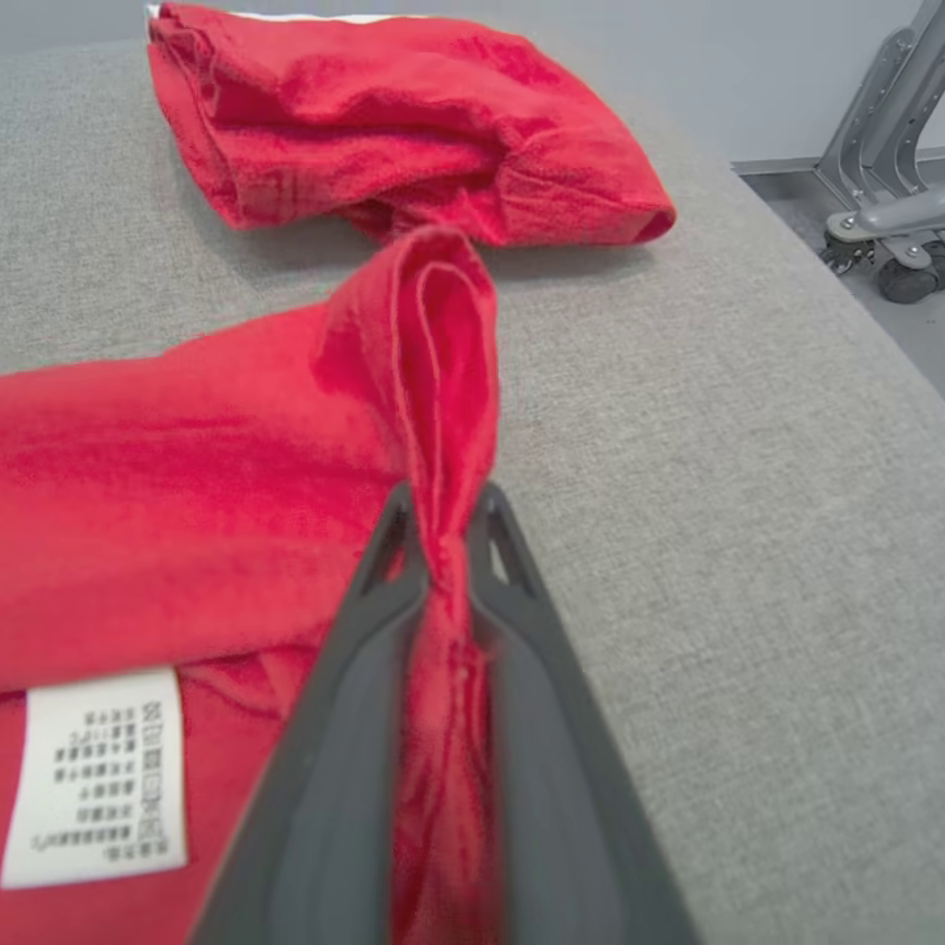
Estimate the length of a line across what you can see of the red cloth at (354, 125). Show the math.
Actual size ≈ 13.7 cm
Opposite edges: (166, 115), (636, 142)
Apparent size = √((636 − 166)² + (142 − 115)²) = 471 px
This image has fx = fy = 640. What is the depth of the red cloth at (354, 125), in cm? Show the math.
Depth = focal length × actual size ÷ apparent size = 640 × 13.7 ÷ 471 = 18.6 cm
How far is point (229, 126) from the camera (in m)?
0.173
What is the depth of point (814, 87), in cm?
74.1
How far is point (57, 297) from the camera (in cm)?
18.4
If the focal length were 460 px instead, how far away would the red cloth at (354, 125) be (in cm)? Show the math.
Depth = focal length × actual size ÷ apparent size = 460 × 13.7 ÷ 471 = 13.4 cm
